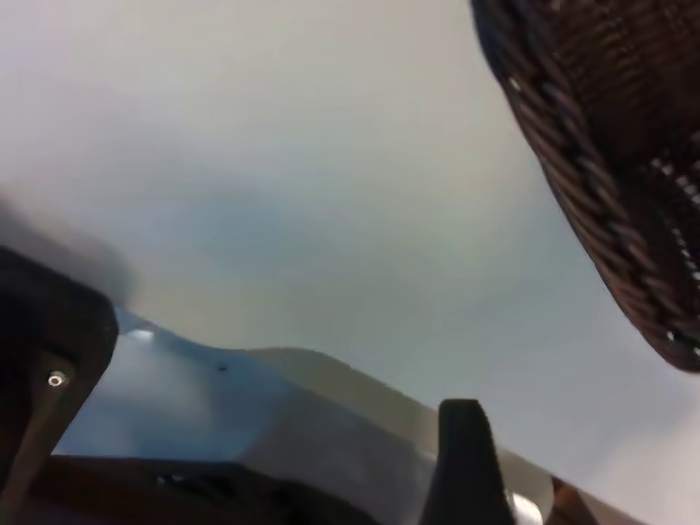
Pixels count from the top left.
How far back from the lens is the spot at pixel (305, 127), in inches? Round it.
Roughly 8in.
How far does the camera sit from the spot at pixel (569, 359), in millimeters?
Its depth is about 291mm.
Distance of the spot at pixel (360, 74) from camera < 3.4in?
no
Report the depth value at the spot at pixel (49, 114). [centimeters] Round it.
About 21cm from the camera.
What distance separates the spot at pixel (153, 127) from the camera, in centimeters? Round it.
Depth: 21cm.
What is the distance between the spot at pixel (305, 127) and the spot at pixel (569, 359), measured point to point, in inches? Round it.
About 7in, straight-line.
